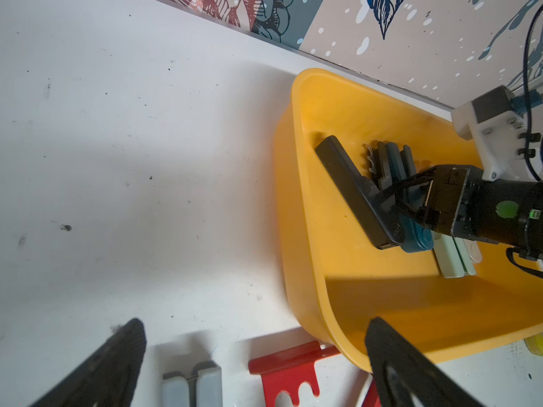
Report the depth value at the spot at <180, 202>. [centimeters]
It's 19.6cm away.
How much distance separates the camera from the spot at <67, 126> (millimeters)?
The spot at <67, 126> sits about 171mm away.
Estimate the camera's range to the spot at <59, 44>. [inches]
I'd estimate 7.4in.
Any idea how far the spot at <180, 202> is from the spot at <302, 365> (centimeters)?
Around 15.5cm, point to point.
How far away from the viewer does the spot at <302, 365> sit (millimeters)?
176mm.
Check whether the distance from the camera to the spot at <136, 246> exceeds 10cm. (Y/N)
Y
